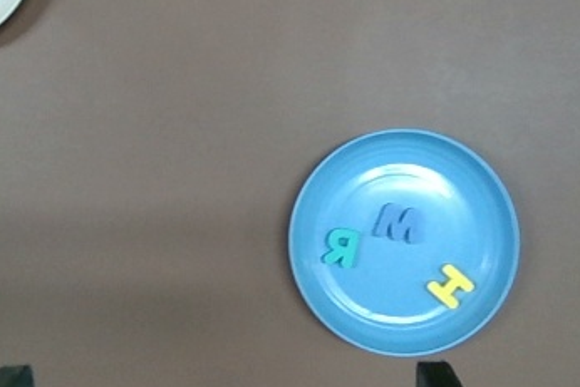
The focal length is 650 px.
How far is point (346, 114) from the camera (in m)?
0.594
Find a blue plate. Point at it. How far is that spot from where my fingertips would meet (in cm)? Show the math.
Where the fingertips would meet: at (227, 372), depth ≈ 16.4 cm
Blue plate: at (403, 227), depth ≈ 57.8 cm
Ahead = object depth - fingertip depth = 57.8 - 16.4 = 41.4 cm
Right of the fingertips ≈ 12.9 cm
Down from the fingertips ≈ 2.1 cm
Total distance = sqrt(ahead^2 + right^2 + down^2) = sqrt(41.4^2 + 12.9^2 + 2.1^2) = 43.4 cm
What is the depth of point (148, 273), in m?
0.604
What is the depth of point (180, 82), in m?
0.607
